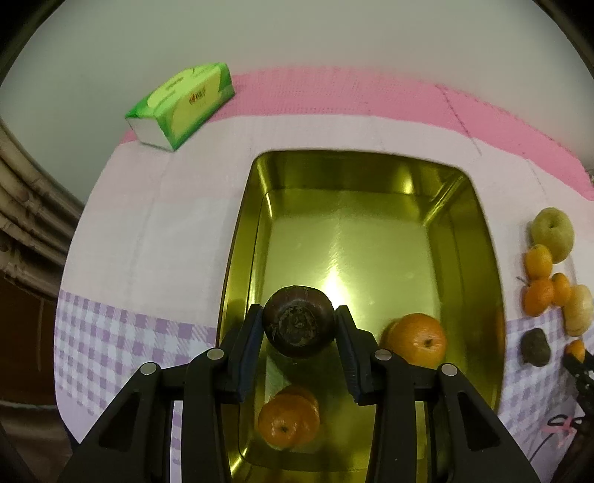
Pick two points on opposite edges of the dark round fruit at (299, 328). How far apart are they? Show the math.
Physical size ≈ 3.7 cm
Edges: (299, 285), (299, 357)
Apparent size = 357 − 285 = 72 px
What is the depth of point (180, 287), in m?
0.171
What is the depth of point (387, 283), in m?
0.162
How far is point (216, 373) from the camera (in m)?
0.069
